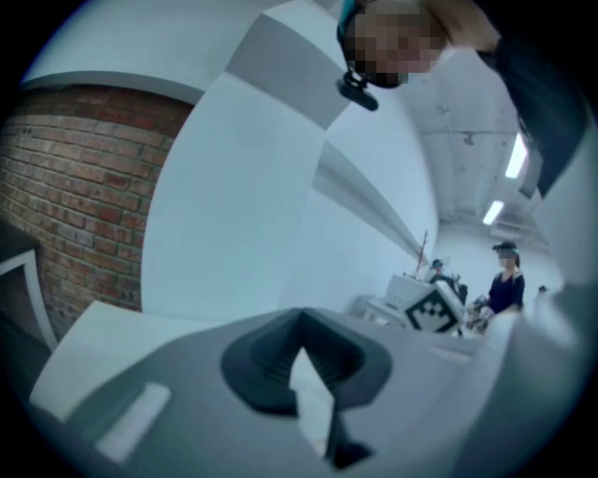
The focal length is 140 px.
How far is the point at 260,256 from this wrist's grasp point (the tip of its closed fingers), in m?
0.305

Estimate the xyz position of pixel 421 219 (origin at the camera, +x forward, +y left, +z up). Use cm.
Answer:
(157.9, -167.6, 25.5)

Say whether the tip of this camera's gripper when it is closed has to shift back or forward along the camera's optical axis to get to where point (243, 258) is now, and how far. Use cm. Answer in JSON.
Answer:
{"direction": "forward", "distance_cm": 25.4}

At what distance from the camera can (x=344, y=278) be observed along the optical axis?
94.3 cm

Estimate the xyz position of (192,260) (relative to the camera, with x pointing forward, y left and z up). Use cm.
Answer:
(29.4, 26.4, -5.5)

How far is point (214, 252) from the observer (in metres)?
0.322

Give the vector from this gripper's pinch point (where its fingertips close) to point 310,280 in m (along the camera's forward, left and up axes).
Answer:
(0.650, -0.051, -0.181)

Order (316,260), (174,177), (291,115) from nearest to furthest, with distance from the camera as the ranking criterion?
(174,177) → (291,115) → (316,260)

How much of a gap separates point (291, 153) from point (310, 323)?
0.433 meters

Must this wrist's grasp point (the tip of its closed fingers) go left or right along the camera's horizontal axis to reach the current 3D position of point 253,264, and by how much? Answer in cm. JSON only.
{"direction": "left", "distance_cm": 13.8}

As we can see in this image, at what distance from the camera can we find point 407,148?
1.058 meters

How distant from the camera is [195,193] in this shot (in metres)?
0.277

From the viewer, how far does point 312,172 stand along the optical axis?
43.8cm

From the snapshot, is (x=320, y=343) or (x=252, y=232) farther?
(x=252, y=232)

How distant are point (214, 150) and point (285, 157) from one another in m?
0.194

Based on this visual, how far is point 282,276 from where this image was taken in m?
0.440

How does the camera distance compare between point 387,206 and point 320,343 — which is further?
point 387,206

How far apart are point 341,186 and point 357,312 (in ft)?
3.674

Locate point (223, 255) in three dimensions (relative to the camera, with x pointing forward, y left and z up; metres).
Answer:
(0.335, 0.195, -0.044)

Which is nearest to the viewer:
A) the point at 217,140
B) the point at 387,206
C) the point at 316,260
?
the point at 217,140

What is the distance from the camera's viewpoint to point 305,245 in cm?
69.4

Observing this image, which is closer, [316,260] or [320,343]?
[320,343]

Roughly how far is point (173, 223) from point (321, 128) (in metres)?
0.543

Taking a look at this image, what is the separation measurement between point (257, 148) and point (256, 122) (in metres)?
0.079

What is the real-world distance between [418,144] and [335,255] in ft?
6.435

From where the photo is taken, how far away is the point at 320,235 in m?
0.740

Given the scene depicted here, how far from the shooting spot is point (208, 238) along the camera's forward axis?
31.0 centimetres
